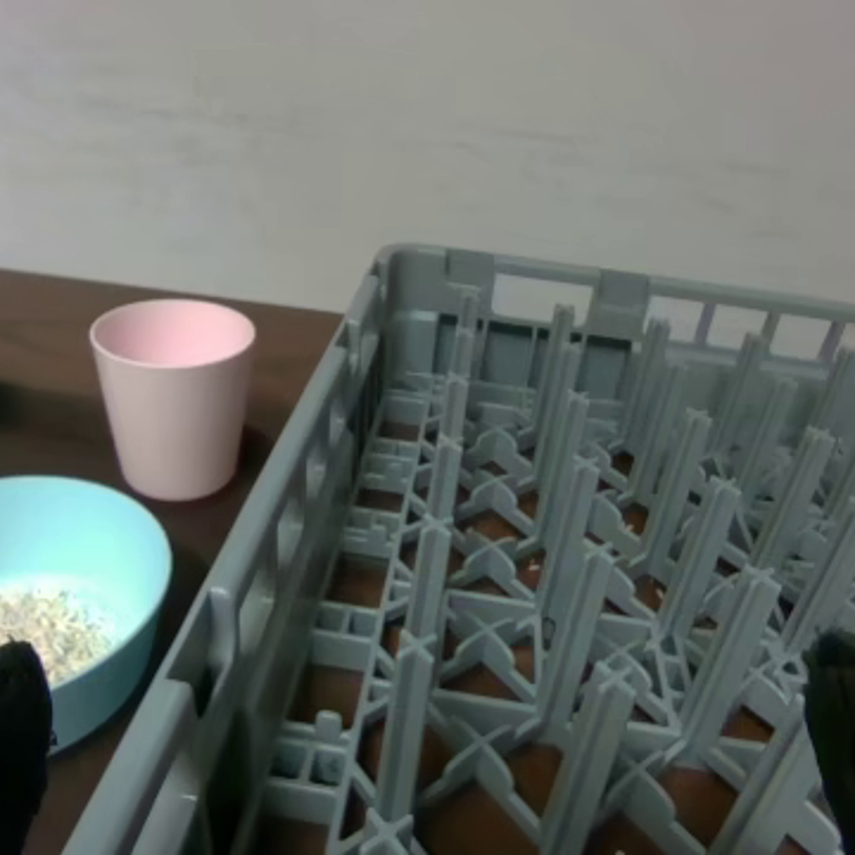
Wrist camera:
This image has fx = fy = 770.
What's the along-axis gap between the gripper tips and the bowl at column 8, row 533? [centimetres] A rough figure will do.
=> approximately 19 centimetres
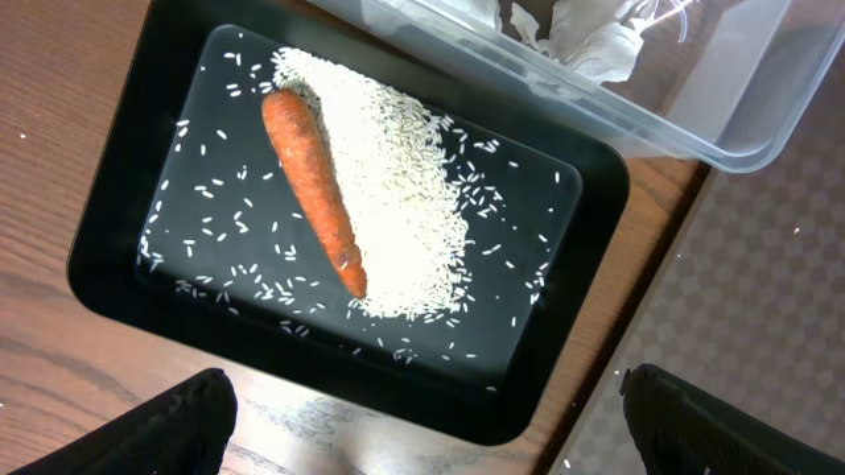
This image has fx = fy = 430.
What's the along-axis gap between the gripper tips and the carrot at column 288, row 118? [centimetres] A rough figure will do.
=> approximately 17 centimetres
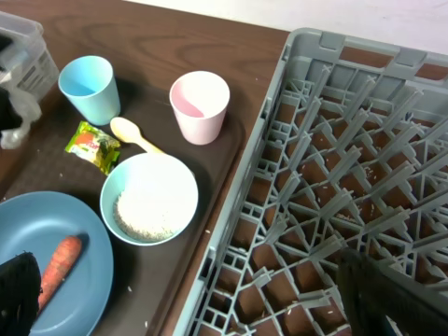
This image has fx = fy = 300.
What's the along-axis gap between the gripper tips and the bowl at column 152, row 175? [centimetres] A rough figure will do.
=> approximately 30 centimetres
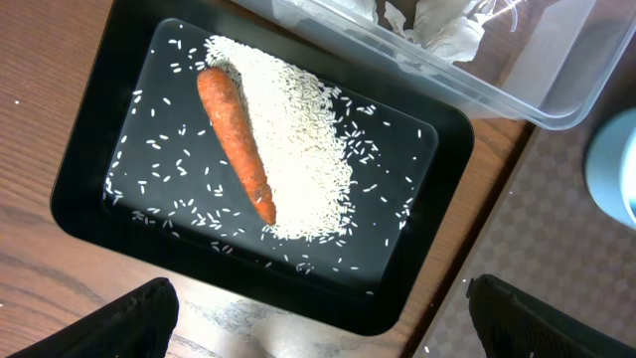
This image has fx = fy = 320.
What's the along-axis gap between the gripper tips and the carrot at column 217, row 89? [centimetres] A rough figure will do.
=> approximately 17 centimetres
